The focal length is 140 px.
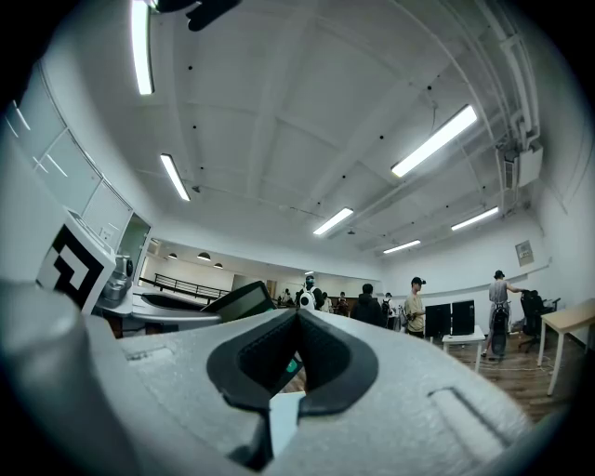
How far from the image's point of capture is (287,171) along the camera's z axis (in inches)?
105.47

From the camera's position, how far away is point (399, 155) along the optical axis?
1.877 metres

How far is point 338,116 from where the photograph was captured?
5.146 ft

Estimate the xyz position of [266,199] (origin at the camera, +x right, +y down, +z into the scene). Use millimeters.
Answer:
(-869, -1058, 3599)

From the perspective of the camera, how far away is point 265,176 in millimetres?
2855

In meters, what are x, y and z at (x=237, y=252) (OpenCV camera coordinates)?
(-1.625, 0.353, 3.517)

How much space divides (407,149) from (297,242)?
3.541 meters

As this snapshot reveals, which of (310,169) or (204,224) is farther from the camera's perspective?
(204,224)

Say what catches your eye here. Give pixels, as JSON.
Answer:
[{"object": "calculator", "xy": [224, 302]}]

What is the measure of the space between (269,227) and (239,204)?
1123mm

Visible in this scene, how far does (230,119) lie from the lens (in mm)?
1683

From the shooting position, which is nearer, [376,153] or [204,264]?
[376,153]

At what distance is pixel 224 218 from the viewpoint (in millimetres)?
3646

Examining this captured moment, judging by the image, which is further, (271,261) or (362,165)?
(271,261)

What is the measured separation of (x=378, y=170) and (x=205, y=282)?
846.7cm

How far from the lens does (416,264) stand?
4.000m

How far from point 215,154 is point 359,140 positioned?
2.686 meters

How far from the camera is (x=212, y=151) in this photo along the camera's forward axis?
223.5 cm
